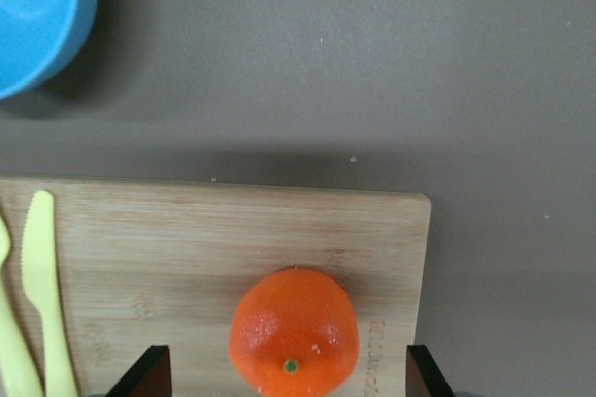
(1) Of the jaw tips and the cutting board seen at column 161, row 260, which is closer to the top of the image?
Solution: the cutting board seen at column 161, row 260
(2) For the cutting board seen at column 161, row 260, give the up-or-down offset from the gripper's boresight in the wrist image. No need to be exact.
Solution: up by 2 centimeters
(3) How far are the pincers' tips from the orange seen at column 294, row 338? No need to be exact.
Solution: 4 centimeters
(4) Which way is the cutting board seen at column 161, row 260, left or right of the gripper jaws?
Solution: left
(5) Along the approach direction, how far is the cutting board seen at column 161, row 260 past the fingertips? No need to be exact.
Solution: 9 centimeters
